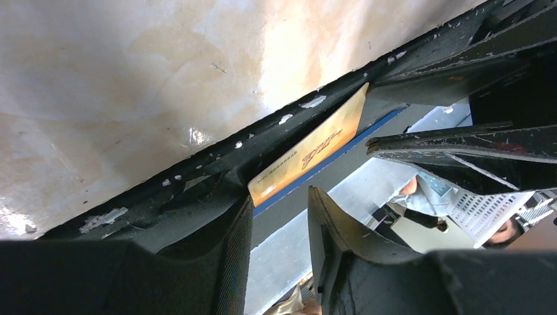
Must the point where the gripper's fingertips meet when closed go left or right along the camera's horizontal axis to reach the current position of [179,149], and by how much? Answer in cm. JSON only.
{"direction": "left", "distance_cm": 3.4}

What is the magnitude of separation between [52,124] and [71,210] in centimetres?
3.2

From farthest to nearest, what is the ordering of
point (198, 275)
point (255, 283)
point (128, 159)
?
point (255, 283) > point (128, 159) > point (198, 275)

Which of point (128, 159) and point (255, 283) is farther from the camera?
point (255, 283)

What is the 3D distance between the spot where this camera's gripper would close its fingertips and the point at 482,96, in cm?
13.4

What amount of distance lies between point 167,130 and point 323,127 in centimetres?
8.7

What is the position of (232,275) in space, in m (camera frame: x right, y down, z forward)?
(-0.014, 0.032, 0.078)

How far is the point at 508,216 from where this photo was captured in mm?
583

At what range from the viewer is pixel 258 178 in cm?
14.1

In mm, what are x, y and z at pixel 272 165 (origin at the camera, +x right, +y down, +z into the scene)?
(-5, 4, 141)

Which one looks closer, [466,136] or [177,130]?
[177,130]

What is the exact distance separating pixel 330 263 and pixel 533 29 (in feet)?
0.45

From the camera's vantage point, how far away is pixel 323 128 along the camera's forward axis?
0.15 meters

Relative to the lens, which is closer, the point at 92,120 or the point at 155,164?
the point at 92,120

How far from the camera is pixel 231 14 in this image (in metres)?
0.07

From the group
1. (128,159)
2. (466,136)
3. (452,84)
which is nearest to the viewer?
(128,159)

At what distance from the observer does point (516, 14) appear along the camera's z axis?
237 mm

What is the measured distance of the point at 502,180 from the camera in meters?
0.15

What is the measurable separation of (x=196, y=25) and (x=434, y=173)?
0.491ft

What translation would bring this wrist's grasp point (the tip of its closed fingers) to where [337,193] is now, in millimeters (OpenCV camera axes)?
(49, 14, 110)

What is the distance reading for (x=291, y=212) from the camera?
20.7cm

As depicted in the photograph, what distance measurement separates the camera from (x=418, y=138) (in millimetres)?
139

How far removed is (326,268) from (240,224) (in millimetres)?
33

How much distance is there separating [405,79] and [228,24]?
4.24 inches

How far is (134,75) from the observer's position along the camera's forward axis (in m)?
0.07

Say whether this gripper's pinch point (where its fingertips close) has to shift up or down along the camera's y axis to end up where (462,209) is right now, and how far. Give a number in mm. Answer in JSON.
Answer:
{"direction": "down", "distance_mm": 108}

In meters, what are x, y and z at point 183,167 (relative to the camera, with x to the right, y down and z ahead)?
(-0.035, 0.004, 0.101)
